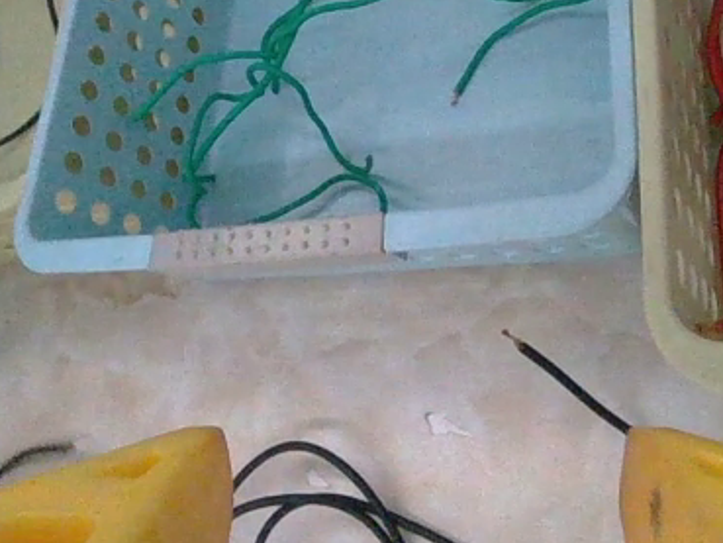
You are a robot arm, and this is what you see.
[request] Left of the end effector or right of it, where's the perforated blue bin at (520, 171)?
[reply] Right
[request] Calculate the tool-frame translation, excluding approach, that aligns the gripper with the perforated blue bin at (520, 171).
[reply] Right by 0.036 m, down by 0.048 m
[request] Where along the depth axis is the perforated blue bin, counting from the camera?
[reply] 0.279 m
